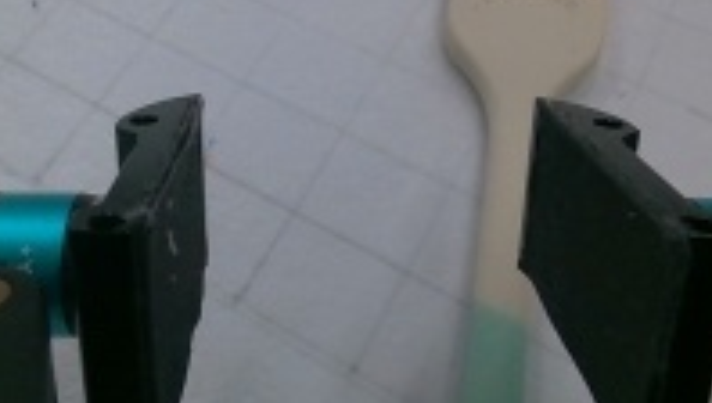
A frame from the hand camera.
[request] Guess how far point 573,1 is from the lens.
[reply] approx. 16.2 cm
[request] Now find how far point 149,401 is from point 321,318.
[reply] approx. 7.0 cm
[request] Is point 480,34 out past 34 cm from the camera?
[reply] no
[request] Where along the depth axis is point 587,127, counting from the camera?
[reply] approx. 9.3 cm
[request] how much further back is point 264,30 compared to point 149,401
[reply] approx. 9.3 cm
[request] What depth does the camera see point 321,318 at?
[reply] approx. 14.1 cm
